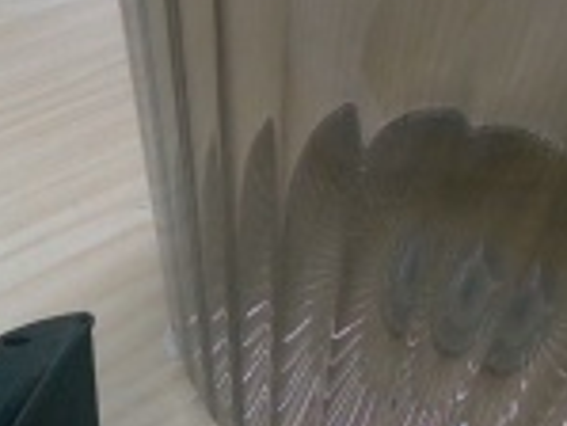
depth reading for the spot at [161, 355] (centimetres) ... 21.4
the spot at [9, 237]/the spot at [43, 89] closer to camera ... spot at [9, 237]
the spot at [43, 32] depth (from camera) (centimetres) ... 31.8
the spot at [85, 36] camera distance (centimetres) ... 31.9
